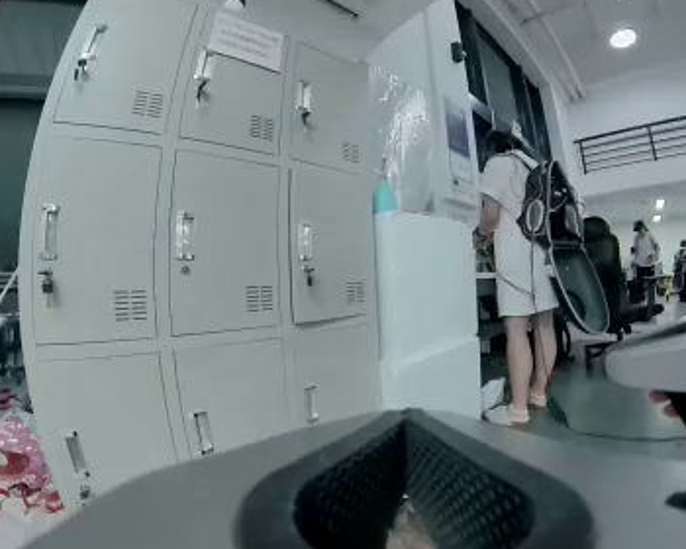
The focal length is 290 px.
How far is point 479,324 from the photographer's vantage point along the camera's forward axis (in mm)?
1402

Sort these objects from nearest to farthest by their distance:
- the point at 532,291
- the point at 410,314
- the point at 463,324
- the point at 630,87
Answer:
the point at 410,314 → the point at 463,324 → the point at 532,291 → the point at 630,87

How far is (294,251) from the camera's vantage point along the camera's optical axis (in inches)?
31.49

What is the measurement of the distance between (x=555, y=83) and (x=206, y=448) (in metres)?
7.67

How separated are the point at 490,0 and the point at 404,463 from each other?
17.845ft

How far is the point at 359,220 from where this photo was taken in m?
0.93

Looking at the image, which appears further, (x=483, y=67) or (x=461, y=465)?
(x=483, y=67)

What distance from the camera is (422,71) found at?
191.4cm

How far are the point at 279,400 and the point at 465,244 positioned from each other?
3.070ft

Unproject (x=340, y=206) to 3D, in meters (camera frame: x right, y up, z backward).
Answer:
(-0.012, 0.206, -0.892)

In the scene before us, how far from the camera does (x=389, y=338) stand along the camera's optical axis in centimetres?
93.7

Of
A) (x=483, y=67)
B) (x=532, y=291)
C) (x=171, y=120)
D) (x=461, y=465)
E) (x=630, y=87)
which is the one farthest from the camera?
(x=630, y=87)

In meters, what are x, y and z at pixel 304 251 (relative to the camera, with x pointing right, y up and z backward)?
(-0.105, 0.061, -0.817)

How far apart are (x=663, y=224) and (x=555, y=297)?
20.135ft

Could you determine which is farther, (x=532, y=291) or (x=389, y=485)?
(x=532, y=291)

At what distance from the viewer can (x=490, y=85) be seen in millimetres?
3518

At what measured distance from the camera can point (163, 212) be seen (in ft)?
2.04

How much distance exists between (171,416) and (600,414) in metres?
1.82

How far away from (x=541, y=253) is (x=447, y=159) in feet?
3.62

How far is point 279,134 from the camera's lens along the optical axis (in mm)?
786

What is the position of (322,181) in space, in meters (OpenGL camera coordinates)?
(-0.065, 0.274, -0.859)

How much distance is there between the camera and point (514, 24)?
3460 millimetres

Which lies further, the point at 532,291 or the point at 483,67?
the point at 483,67
